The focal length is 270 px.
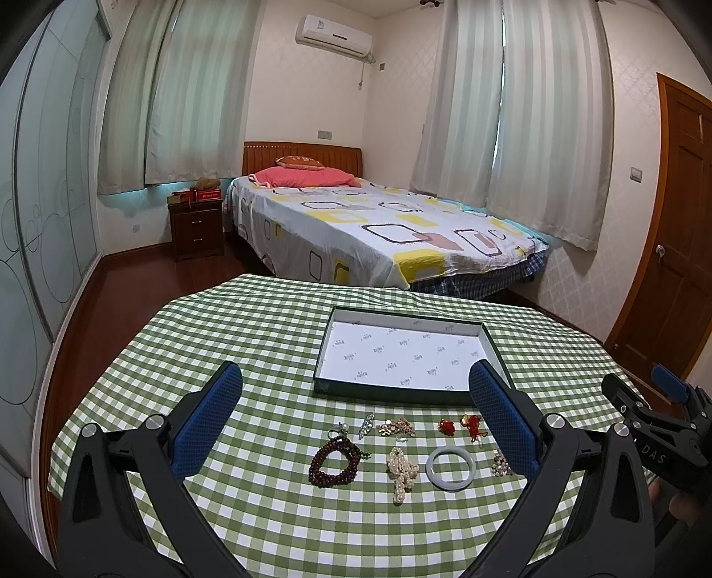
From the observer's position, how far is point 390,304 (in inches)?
26.98

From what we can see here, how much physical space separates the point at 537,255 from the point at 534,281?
0.302m

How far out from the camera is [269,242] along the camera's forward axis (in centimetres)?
148.9

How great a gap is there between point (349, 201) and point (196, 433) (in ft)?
5.330

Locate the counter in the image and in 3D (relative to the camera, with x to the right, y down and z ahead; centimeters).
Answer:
[267,320], at (-18.4, 7.0, 54.9)

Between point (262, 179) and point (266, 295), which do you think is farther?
point (262, 179)

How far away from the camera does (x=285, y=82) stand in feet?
6.856

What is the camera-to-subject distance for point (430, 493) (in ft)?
0.834

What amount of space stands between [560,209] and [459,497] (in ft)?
6.044

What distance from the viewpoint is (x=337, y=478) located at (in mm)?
268

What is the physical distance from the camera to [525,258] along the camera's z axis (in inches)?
54.02

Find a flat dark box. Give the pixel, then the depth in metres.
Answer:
(321, 386), 0.385 metres

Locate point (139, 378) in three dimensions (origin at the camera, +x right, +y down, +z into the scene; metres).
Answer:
(-0.369, 0.156, 0.338)

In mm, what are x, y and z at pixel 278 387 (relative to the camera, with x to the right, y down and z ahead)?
(-121, 156, 396)

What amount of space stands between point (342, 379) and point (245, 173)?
237.5cm

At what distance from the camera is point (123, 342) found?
40.26 inches

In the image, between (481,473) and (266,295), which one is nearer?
(481,473)

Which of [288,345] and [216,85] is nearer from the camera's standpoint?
[288,345]

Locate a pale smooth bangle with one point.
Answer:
(451, 468)

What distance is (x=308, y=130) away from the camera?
2.492m
